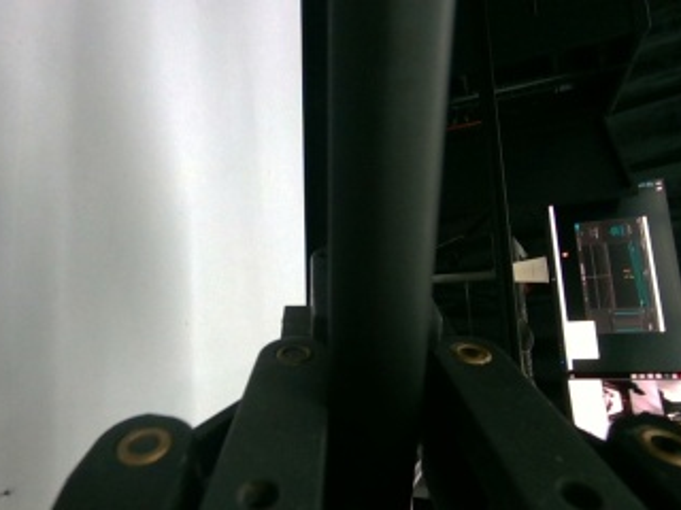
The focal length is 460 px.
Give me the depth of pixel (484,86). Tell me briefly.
It's about 118.3 centimeters away.
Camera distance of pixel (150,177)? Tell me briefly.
16.9 centimeters from the camera.
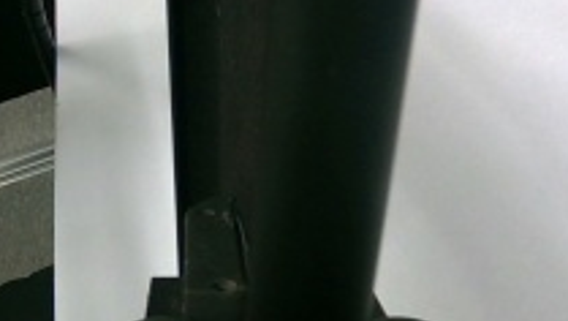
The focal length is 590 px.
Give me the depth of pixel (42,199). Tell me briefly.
It's about 122.0 centimeters away.
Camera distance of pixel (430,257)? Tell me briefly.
18.2 centimeters from the camera.
